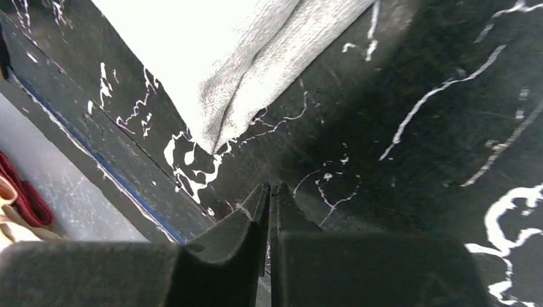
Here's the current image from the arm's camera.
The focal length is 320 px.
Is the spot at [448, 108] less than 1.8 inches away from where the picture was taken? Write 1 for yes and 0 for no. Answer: 0
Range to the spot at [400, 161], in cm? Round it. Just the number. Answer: 12
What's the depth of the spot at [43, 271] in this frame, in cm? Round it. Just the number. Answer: 3
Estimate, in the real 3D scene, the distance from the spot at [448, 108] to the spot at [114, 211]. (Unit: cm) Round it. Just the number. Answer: 33
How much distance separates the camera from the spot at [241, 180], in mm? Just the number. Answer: 181
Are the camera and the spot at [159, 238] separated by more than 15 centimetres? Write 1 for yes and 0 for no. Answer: 1
